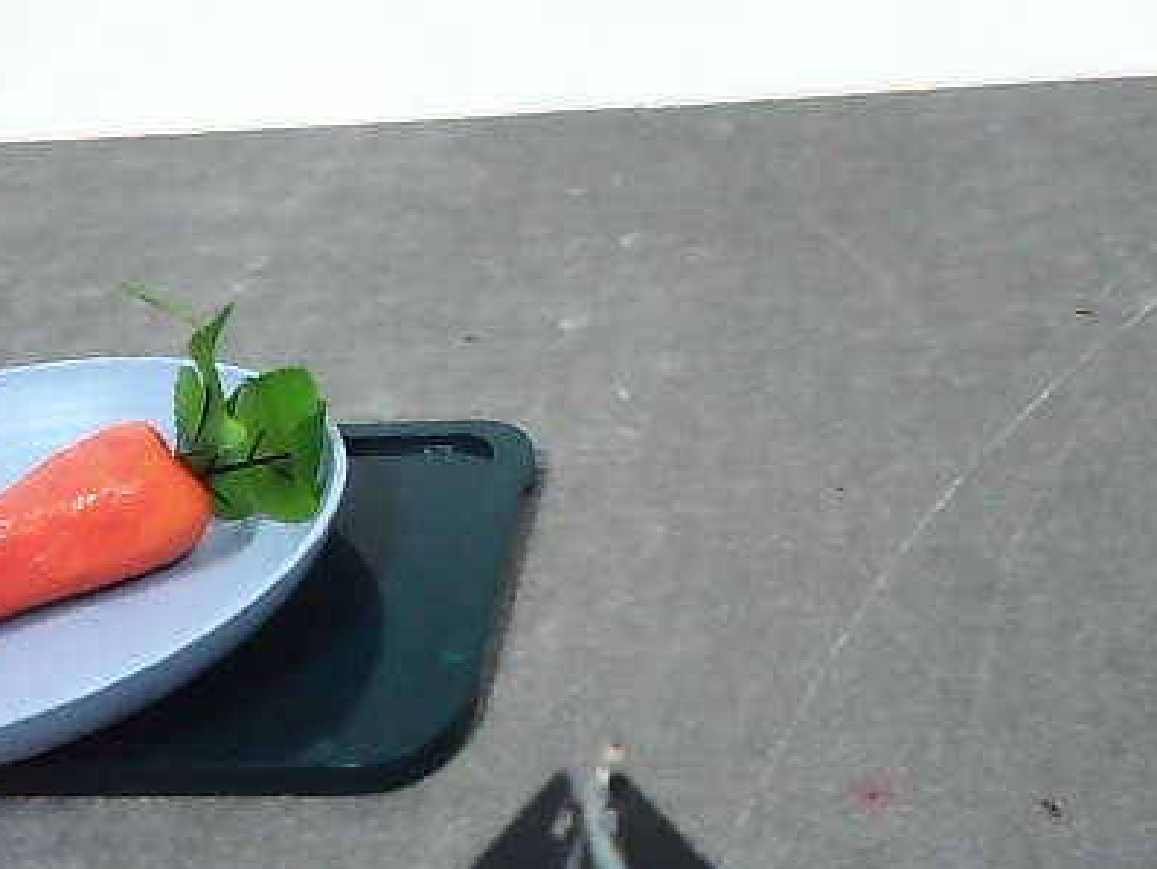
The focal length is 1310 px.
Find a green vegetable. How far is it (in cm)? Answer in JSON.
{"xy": [251, 440], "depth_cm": 36.9}
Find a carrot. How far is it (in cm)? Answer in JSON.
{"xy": [114, 507], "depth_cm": 34.7}
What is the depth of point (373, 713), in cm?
31.8
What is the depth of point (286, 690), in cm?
32.9
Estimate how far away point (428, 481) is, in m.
0.410
